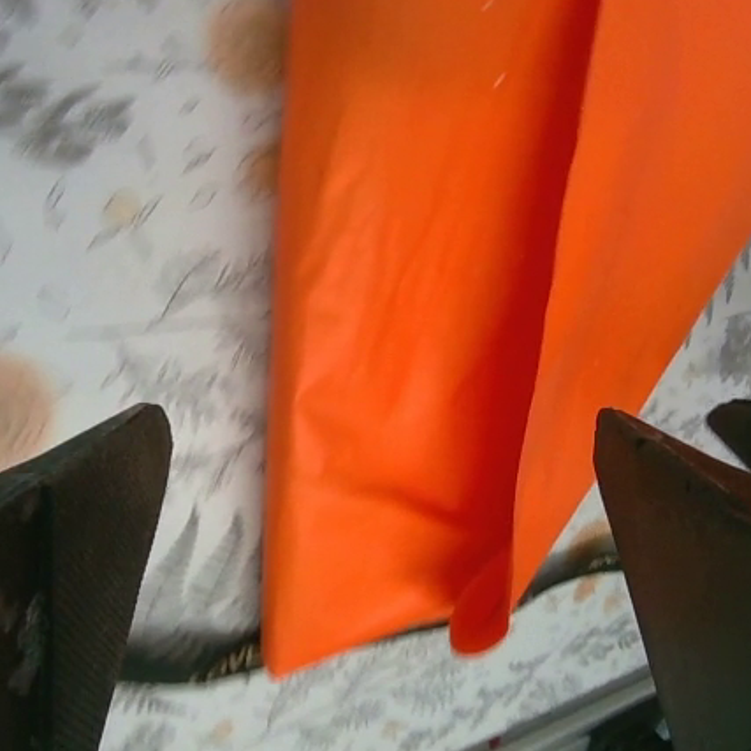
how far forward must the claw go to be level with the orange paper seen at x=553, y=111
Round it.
0.11 metres
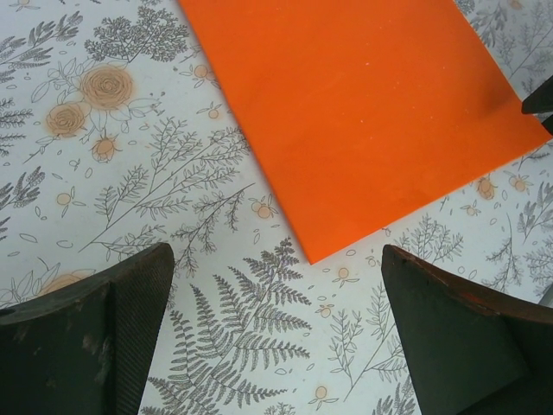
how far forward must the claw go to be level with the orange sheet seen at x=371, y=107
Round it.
0.19 metres
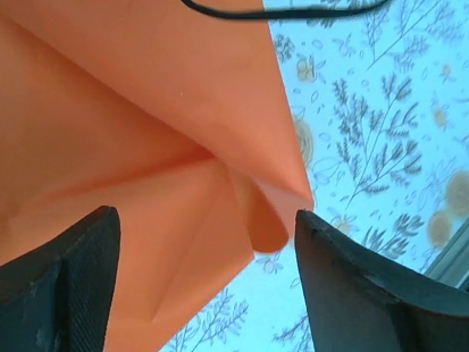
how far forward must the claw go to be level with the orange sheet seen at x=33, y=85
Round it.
0.08 metres
